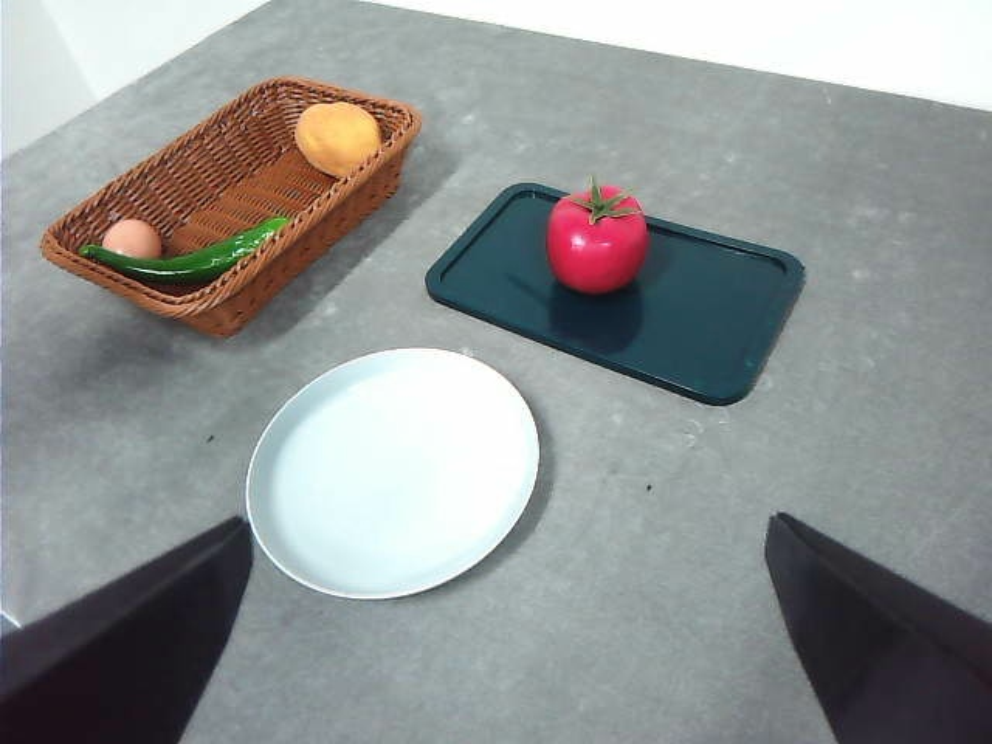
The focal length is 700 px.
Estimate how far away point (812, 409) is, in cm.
46.2
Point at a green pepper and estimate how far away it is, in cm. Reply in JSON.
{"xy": [202, 267], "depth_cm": 55.3}
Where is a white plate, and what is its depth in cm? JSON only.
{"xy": [394, 471], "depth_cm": 45.3}
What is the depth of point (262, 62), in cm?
85.1
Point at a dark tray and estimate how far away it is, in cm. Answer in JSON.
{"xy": [693, 329], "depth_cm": 51.1}
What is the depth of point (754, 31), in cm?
72.8
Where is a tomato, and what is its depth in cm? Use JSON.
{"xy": [597, 228], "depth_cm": 49.7}
